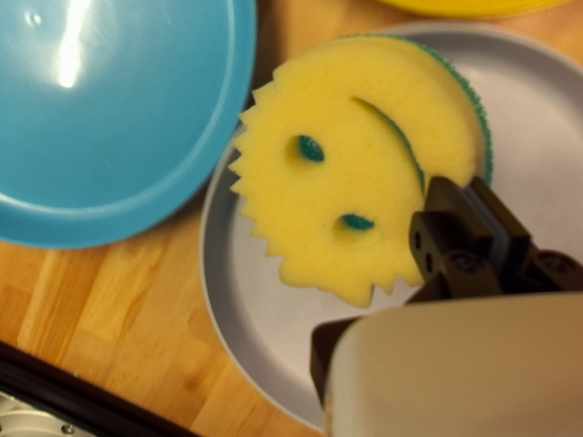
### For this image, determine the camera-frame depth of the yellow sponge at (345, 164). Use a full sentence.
Seen from the camera, the yellow sponge at (345, 164) lies at a depth of 15.9 centimeters.

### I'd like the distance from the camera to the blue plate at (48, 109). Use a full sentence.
From the viewpoint of this photo, the blue plate at (48, 109) is 24.7 centimeters away.

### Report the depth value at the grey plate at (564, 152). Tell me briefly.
The depth of the grey plate at (564, 152) is 23.8 centimeters.

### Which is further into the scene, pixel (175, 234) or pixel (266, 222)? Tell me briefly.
For pixel (175, 234) versus pixel (266, 222), the deeper object is pixel (175, 234).

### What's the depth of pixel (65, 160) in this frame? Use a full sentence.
From where the picture was taken, pixel (65, 160) is about 25.6 centimeters away.

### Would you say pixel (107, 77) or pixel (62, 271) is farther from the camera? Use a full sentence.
Seen from the camera, of pixel (107, 77) and pixel (62, 271) the further one is pixel (62, 271).

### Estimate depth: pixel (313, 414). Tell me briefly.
The camera's distance to pixel (313, 414) comes out to 28.6 centimeters.

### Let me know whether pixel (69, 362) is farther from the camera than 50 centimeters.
no

